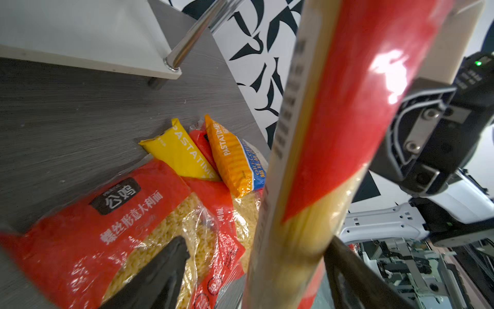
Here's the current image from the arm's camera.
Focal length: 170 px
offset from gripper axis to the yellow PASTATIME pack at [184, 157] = 13 centimetres to the left, 7 centimetres down.
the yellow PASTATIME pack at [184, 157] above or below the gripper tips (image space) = Above.
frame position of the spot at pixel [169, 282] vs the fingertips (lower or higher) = Lower.
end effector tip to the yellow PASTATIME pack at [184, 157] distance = 27 centimetres.
